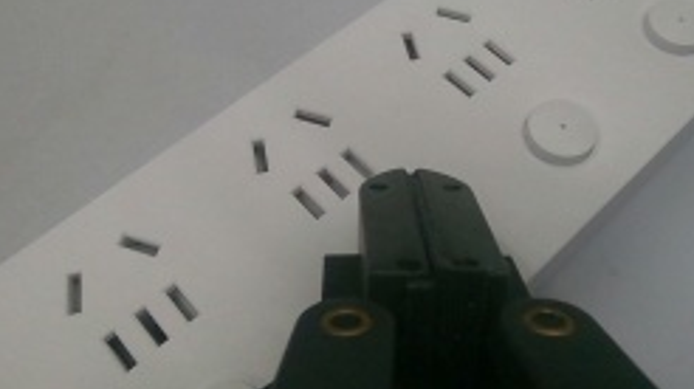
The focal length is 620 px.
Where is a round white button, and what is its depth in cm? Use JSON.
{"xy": [557, 128], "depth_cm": 12.4}
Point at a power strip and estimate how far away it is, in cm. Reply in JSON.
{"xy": [531, 66], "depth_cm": 13.3}
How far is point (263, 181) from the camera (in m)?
0.119
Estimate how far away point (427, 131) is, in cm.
12.5
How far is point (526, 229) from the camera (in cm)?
11.5
